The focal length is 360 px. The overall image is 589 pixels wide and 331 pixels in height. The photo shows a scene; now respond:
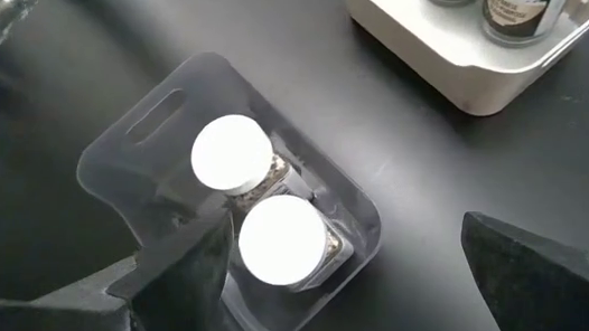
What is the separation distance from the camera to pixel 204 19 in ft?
1.297

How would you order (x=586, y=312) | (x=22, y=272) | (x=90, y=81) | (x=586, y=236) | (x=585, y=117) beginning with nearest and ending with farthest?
(x=586, y=312), (x=586, y=236), (x=585, y=117), (x=22, y=272), (x=90, y=81)

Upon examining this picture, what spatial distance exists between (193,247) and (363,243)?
211 mm

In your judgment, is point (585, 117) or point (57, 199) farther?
point (57, 199)

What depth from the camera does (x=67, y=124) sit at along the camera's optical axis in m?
0.398

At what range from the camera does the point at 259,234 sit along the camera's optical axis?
0.187 m

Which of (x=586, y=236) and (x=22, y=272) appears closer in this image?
(x=586, y=236)

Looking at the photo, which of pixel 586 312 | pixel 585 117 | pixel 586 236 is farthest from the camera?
pixel 585 117

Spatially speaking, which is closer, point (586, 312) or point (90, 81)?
point (586, 312)

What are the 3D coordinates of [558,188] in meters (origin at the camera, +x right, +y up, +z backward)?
(0.194, -0.017, -0.252)

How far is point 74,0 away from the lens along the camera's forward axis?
18.17 inches

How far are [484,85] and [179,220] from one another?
267mm

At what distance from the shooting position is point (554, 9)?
0.247m

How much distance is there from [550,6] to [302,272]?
25.1 centimetres

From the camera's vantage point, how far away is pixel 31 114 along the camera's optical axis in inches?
16.40

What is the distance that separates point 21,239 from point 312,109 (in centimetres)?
31.2

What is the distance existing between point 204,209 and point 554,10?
1.039 feet

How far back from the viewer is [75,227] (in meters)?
0.353

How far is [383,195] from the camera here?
0.286m

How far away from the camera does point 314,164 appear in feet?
1.008

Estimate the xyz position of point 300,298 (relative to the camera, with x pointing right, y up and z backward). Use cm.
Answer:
(0.5, -10.1, -27.4)

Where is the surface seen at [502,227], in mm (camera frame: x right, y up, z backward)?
(51, -15, -86)

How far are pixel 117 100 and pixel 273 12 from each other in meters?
0.190
